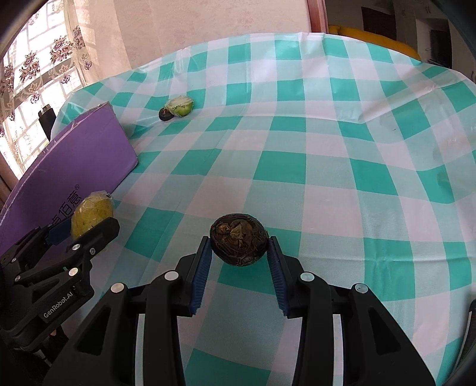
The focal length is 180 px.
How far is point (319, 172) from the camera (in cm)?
18.9
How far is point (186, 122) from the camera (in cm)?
35.2
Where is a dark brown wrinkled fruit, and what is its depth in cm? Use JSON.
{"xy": [238, 239], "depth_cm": 10.7}
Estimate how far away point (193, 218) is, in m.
0.174
